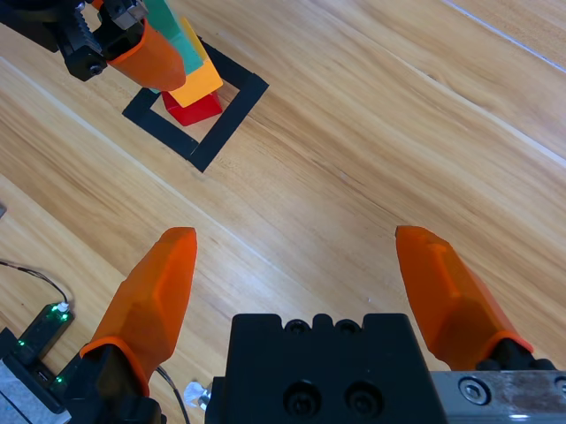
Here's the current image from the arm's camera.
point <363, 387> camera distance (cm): 6.9
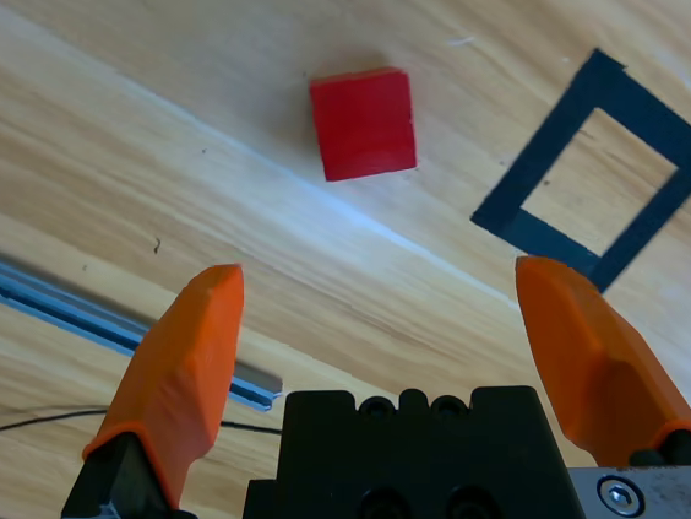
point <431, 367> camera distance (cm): 30.1
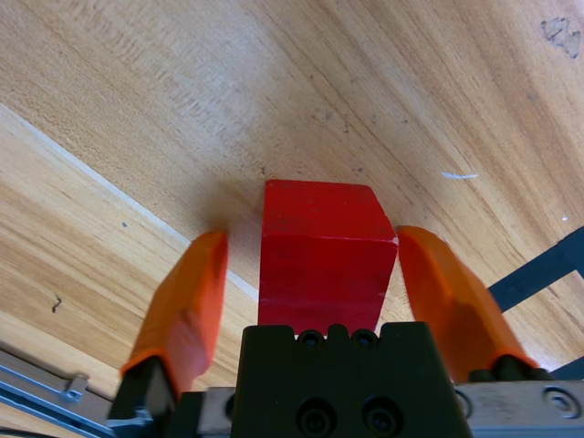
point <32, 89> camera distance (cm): 11.7
